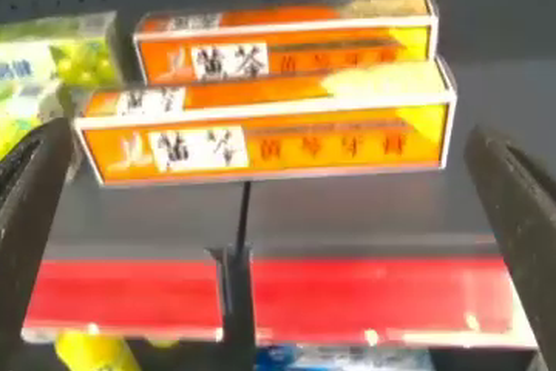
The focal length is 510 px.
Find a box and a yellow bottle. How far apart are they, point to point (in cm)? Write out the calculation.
Box: at (371, 30), depth ≈ 29.8 cm
Yellow bottle: at (96, 354), depth ≈ 44.0 cm
Difference across the image ≈ 31.7 cm
Depth difference = 44.0 - 29.8 = 14.2 cm
Straight-line distance = √(difference across the image² + depth difference²) = √(31.7² + 14.2²) = 34.7 cm
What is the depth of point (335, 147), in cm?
25.3
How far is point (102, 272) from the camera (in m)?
0.25
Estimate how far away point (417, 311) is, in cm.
22.9
